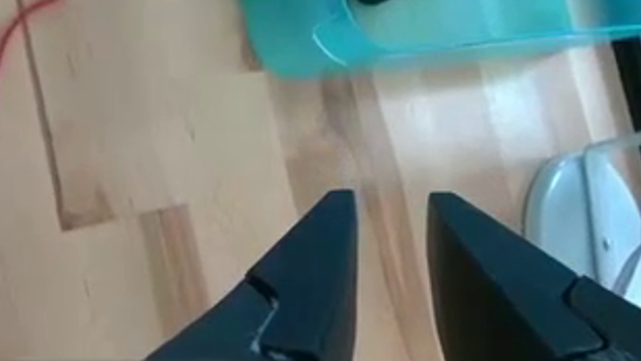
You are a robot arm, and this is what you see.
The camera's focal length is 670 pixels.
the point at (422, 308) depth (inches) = 12
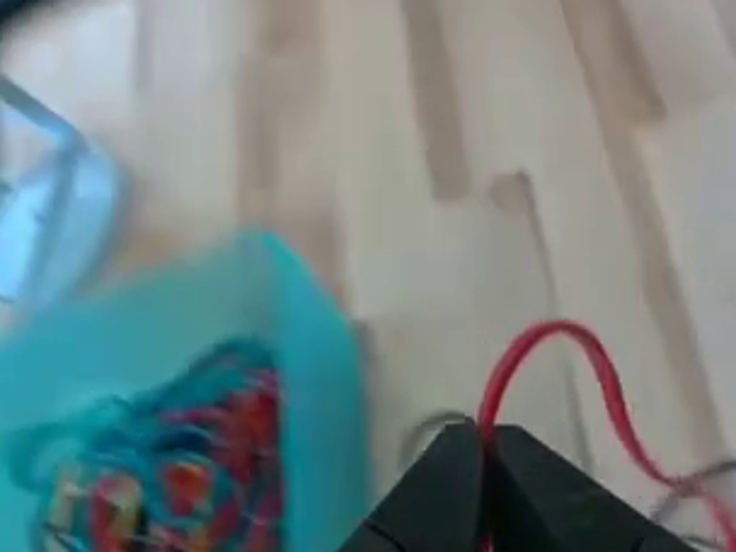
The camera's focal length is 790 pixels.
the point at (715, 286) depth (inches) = 10
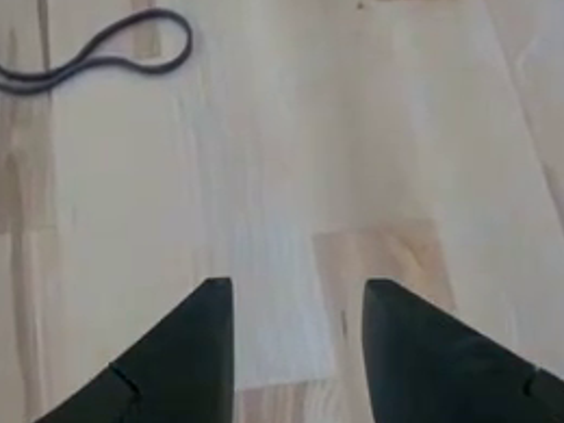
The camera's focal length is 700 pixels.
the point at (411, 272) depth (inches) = 10
